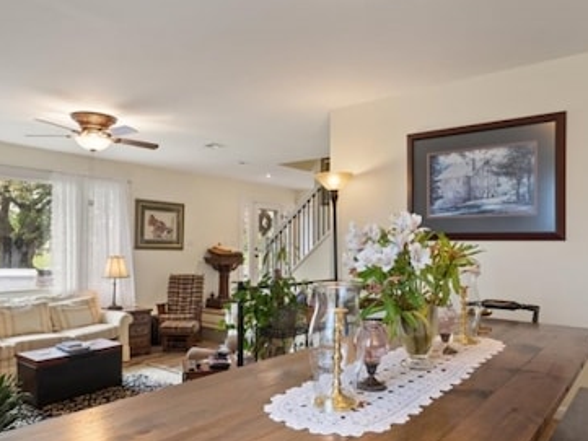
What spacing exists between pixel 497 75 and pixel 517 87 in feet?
0.55

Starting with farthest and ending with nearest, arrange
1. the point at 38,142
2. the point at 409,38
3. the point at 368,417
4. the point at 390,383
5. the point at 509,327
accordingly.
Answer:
the point at 38,142, the point at 409,38, the point at 509,327, the point at 390,383, the point at 368,417

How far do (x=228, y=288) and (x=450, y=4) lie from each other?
6046 millimetres

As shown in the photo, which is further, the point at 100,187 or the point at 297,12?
the point at 100,187

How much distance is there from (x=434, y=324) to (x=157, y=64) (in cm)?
263

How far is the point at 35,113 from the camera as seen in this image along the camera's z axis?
432 centimetres

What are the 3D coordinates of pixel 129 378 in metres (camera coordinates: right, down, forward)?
(-1.66, 1.61, 4.54)

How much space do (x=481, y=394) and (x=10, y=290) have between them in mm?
5656

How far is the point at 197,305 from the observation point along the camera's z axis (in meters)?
6.83

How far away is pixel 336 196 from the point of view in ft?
14.3

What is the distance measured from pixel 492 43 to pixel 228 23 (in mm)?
1631

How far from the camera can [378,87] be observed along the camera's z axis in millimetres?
3730

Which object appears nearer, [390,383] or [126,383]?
[390,383]

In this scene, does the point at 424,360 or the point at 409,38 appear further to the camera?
the point at 409,38

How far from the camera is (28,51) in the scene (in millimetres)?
3032

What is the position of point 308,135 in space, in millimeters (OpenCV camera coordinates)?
(168, -922, 5173)

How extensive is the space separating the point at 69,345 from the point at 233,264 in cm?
376

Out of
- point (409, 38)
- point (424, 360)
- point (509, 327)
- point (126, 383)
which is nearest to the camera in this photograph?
point (424, 360)

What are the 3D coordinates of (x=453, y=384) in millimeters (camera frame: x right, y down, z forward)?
(485, 502, 1354)

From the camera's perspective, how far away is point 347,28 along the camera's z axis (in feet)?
9.00

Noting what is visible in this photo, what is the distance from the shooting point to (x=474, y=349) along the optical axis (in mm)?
1835

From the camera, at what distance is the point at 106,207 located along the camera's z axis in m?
6.30

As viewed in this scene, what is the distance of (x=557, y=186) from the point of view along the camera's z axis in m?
3.15
